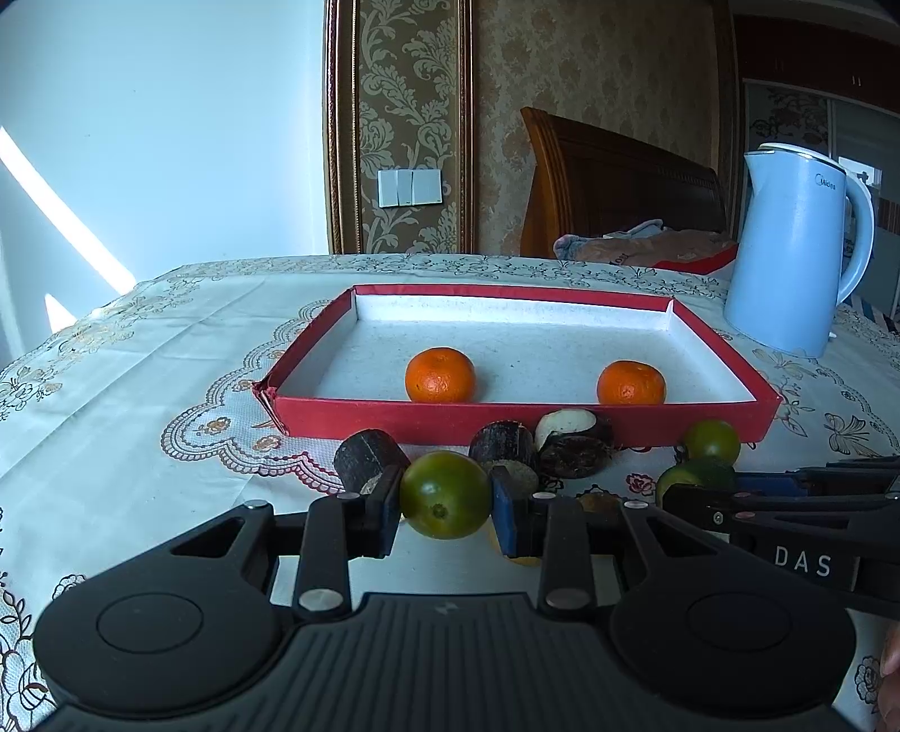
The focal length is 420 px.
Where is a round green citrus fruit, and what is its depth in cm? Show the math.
Position in the image: (445, 489)
Edges: (446, 451), (446, 538)
Size in the image = 538 - 451 = 87 px
Actual size ~ 3.0 cm
Distance from the camera = focal length * actual size / size in the image = 420 * 3.0 / 87 = 14.5 cm
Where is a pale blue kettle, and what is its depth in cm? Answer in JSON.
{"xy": [788, 285], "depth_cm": 34.0}
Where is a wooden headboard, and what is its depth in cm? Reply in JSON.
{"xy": [598, 181], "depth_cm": 127.4}
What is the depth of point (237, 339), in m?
0.37
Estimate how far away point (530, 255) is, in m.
1.27
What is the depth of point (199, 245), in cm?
78.2
